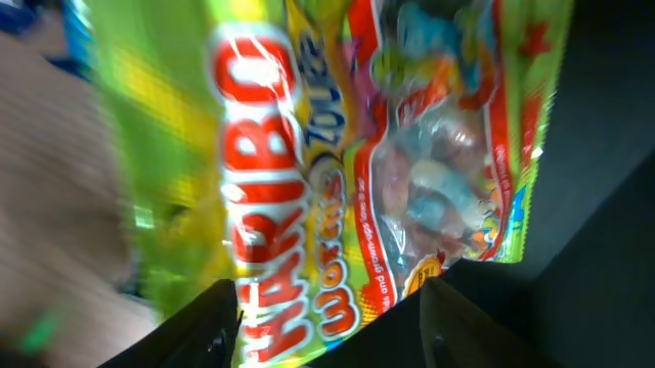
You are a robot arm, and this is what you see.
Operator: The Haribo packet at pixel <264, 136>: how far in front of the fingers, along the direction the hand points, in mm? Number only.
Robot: 16
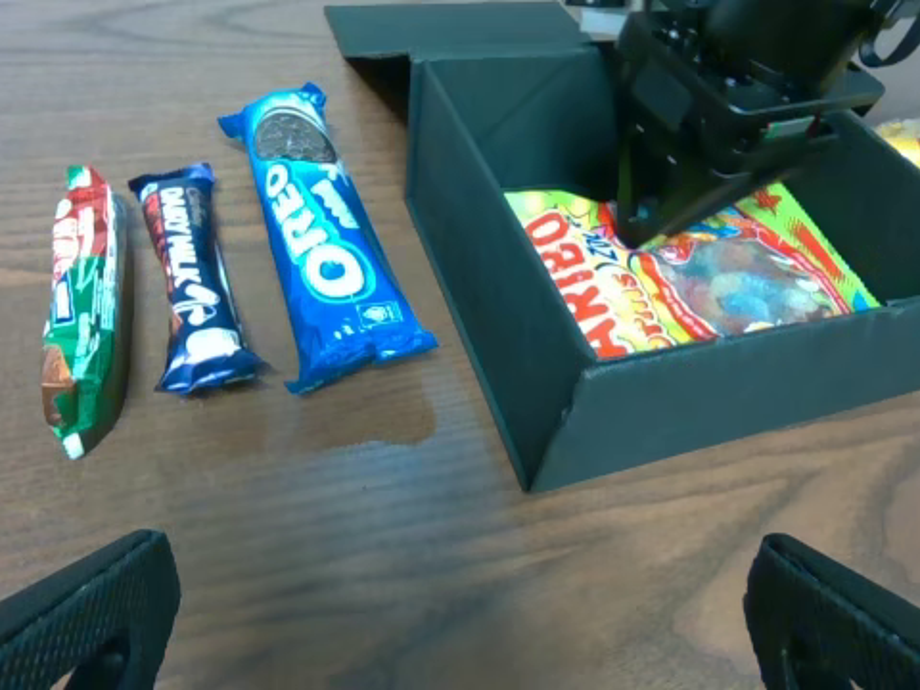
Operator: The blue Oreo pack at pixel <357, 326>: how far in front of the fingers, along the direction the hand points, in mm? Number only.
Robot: 146
